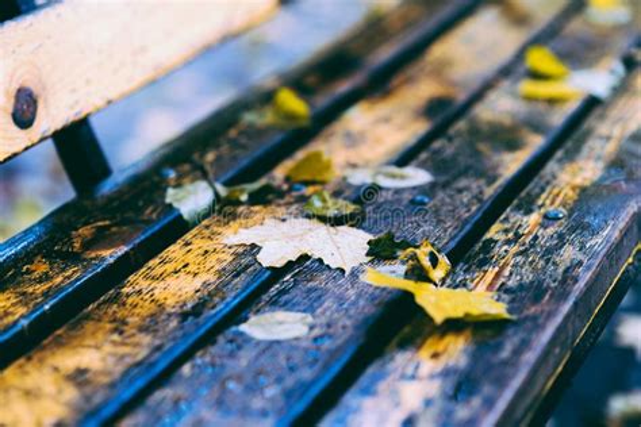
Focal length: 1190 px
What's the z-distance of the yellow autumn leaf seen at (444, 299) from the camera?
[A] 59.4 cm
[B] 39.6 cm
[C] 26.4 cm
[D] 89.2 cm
A

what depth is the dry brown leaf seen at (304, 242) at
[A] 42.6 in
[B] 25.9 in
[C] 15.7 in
B

